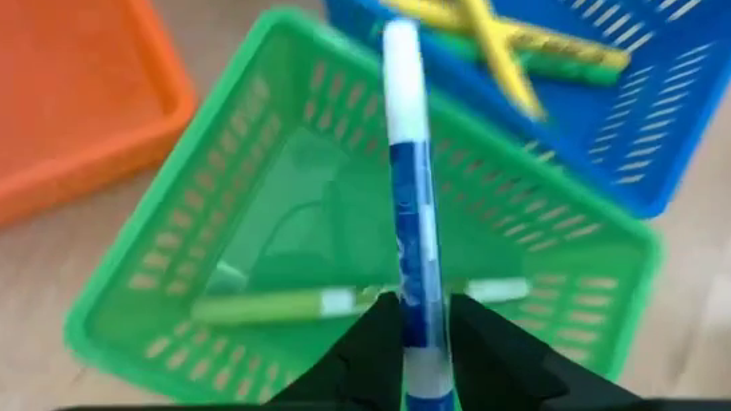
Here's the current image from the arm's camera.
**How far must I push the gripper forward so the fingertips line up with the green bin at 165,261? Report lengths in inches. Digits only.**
1.1

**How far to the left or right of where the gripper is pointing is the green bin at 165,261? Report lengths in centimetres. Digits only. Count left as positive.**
7.8

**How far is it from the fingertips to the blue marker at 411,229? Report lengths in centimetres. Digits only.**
2.4

